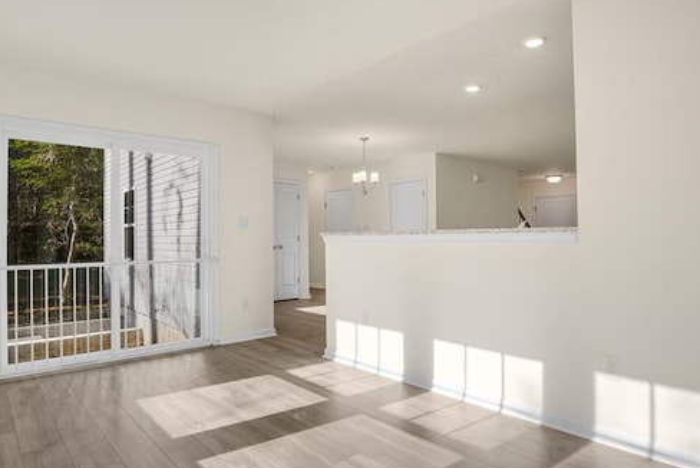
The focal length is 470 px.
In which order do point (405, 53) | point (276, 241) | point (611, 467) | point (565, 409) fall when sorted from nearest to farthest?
point (611, 467)
point (565, 409)
point (405, 53)
point (276, 241)

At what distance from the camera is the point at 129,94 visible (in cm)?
433

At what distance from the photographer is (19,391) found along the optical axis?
133 inches

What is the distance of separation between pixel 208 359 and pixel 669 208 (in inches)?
145

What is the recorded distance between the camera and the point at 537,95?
4779 millimetres

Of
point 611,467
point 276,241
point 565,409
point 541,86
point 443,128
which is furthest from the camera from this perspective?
point 276,241

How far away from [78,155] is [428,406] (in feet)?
11.9

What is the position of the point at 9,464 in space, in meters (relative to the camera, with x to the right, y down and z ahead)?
(-1.68, 1.14, 2.27)

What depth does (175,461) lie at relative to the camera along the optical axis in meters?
2.29

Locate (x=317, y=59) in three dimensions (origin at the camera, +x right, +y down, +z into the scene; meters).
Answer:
(-0.26, -1.41, 3.77)

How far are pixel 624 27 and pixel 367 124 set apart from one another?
145 inches

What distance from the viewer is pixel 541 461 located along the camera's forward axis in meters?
2.30

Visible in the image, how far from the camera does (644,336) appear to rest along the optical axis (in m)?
2.38

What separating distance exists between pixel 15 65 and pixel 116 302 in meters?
2.15

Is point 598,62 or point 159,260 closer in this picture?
point 598,62

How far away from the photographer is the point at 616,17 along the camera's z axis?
8.21 ft

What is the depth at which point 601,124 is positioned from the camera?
2536 mm

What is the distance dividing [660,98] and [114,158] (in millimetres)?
4218

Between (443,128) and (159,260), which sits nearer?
(159,260)

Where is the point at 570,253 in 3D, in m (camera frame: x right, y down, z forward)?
(1.24, 0.11, 2.66)

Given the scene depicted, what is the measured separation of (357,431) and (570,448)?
3.65 ft

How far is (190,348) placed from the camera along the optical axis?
15.3 ft
